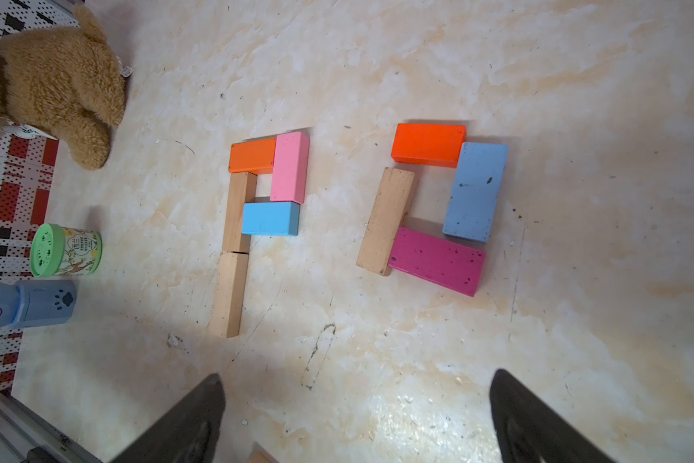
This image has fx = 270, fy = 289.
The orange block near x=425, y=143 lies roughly 16.4 centimetres from the fingertips.
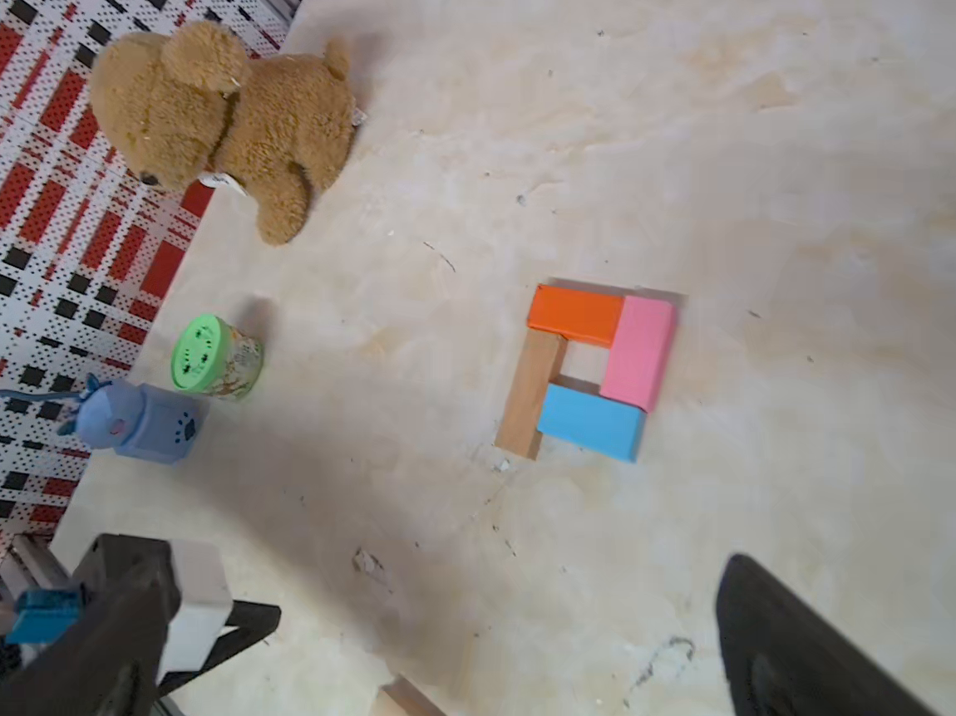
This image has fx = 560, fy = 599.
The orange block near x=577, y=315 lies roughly 27.9 centimetres from the fingertips.
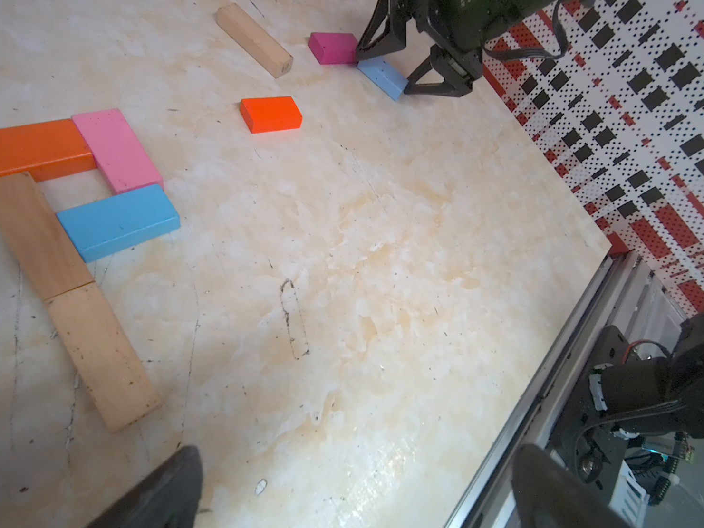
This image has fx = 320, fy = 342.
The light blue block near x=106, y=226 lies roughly 19.9 centimetres from the fingertips.
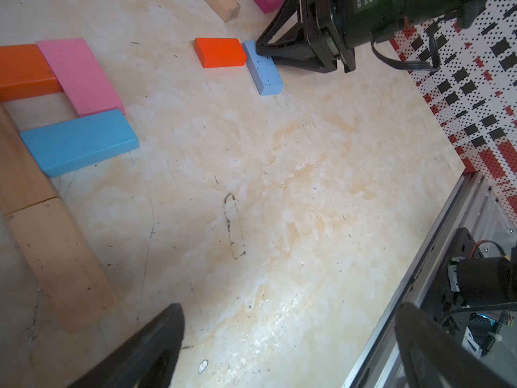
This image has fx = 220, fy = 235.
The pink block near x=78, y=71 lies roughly 22.0 centimetres from the fingertips.
